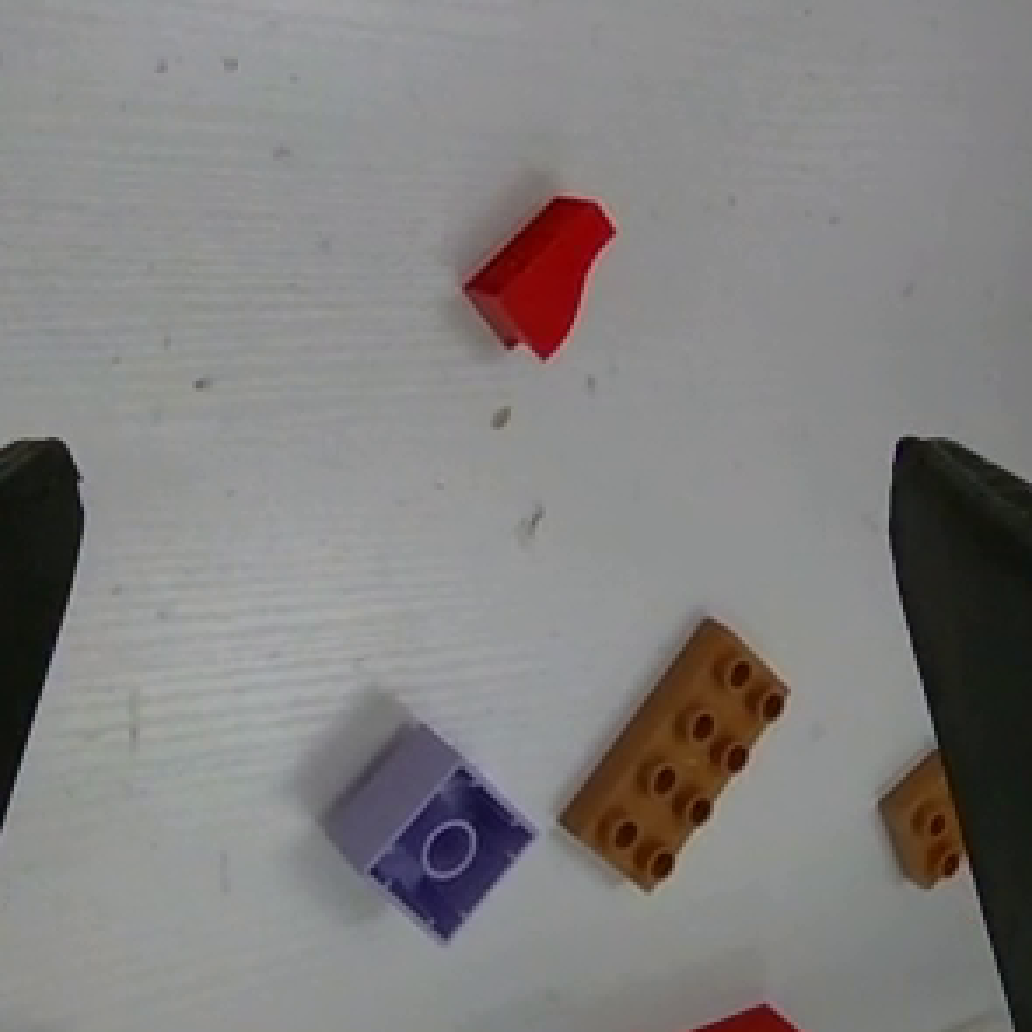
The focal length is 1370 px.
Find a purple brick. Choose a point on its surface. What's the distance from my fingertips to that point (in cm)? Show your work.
Where the fingertips would meet: pixel (473, 470), depth ≈ 14.9 cm
Purple brick: pixel (421, 823), depth ≈ 29.2 cm
Forward = object depth − fingertip depth = 29.2 − 14.9 = 14.3 cm
Right of the fingertips ≈ -1.7 cm
Down from the fingertips ≈ 9.1 cm
Straight-line distance = √(forward² + right² + down²) = √(14.3² + (-1.7)² + 9.1²) = 17.0 cm
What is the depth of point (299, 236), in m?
0.277
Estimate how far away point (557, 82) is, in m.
0.304
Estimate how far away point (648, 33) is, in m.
0.314
